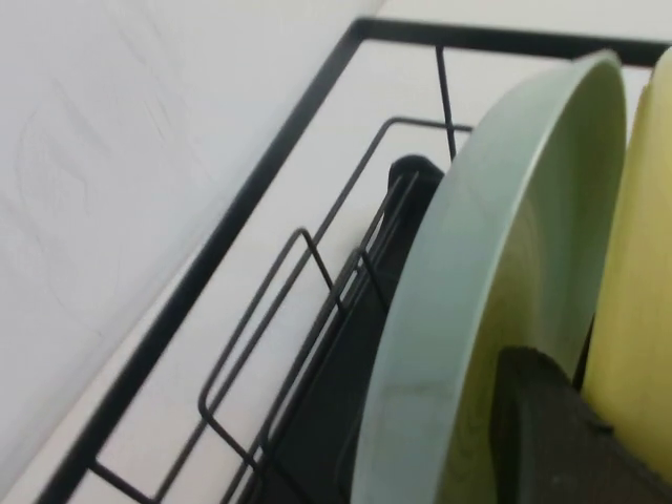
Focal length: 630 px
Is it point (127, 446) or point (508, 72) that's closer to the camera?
point (127, 446)

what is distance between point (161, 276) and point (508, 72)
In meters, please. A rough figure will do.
0.29

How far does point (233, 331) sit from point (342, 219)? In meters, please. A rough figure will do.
0.11

